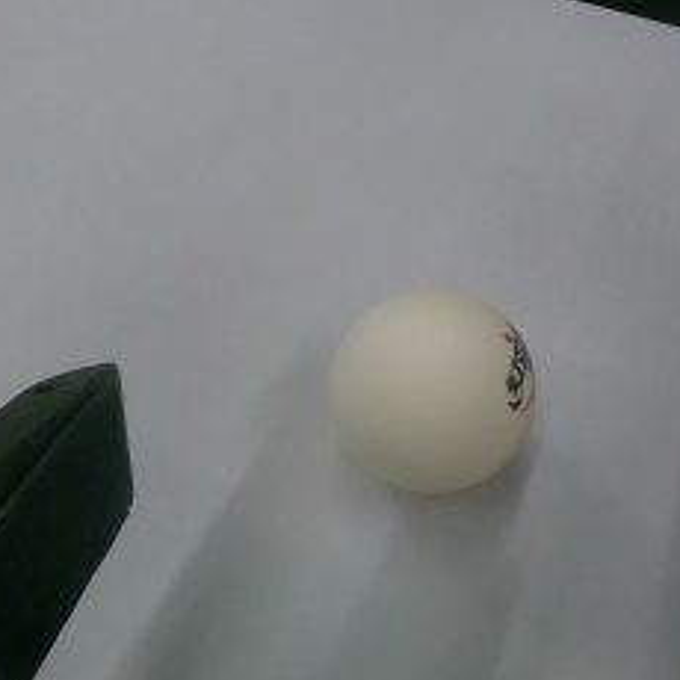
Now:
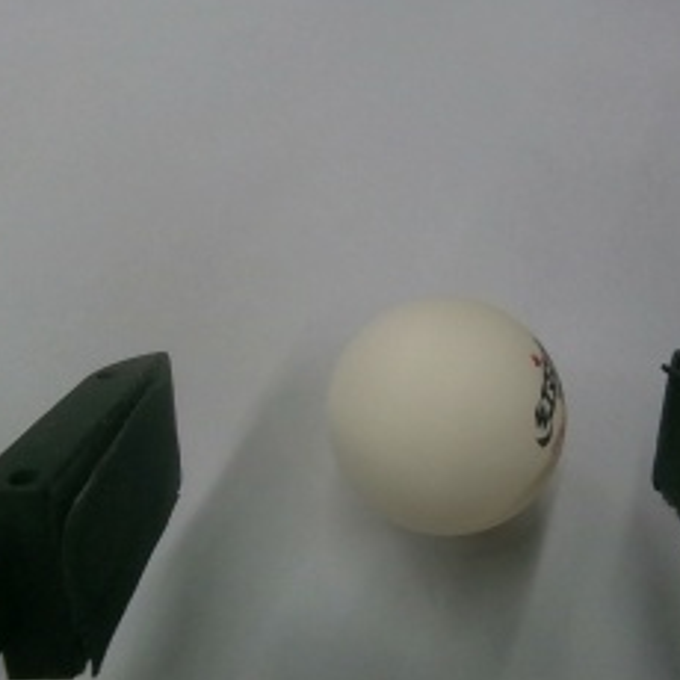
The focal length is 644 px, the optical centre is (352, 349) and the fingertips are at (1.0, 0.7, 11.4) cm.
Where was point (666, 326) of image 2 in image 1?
[639, 324]
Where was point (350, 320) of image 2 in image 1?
[349, 320]
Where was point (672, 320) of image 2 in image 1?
[644, 319]
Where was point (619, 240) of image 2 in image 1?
[595, 250]
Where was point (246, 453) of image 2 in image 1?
[260, 433]
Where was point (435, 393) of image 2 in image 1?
[422, 366]
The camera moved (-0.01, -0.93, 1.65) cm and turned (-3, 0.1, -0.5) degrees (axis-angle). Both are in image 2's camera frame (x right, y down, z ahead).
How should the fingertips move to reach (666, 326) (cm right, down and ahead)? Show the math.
Same point in image 1: (639, 324)
Lens distortion: small
Without the rotation = (639, 324) rotated by (3, -0.1, 0.5) degrees = (639, 293)
Shift in y = 293 - 326 = -33 px
Pixels from centre = 293 - 349 = -56 px
Depth = (focal length × move down - pixels from centre × move ahead) / shift = (644 × (-0.93) - (-56) × 1.65) / (-33) = (-598.92 - (-92.4)) / (-33) = -506.52 / (-33) = 15.3 cm
Right of the camera = (x - centre x) × depth / focal length = (666 - 352) × 15.3 / 644 = 7.5 cm
Down from the camera = (y - centre y) × depth / focal length = (326 - 349) × 15.3 / 644 = -0.5 cm
From the fingertips = (right, down, depth) - fingertips = (7.5, -0.5, 15.3) - (1.0, 0.7, 11.4) = (6.5, -1.2, 3.9) cm
Is that point where the fingertips would close? no
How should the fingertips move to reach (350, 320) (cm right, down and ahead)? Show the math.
Same point in image 1: (349, 320)
Lens distortion: small
Without the rotation = (349, 320) rotated by (3, -0.1, 0.5) degrees = (348, 286)
Shift in y = 286 - 320 = -34 px
Pixels from centre = 286 - 349 = -63 px
Depth = (focal length × move down - pixels from centre × move ahead) / shift = (644 × (-0.93) - (-63) × 1.65) / (-34) = (-598.92 - (-103.95)) / (-34) = -494.97 / (-34) = 14.6 cm
Right of the camera = (x - centre x) × depth / focal length = (350 - 352) × 14.6 / 644 = 0.0 cm
Down from the camera = (y - centre y) × depth / focal length = (320 - 349) × 14.6 / 644 = -0.7 cm
From the fingertips = (right, down, depth) - fingertips = (0.0, -0.7, 14.6) - (1.0, 0.7, 11.4) = (-1.0, -1.4, 3.2) cm
Is that point where the fingertips would close? no
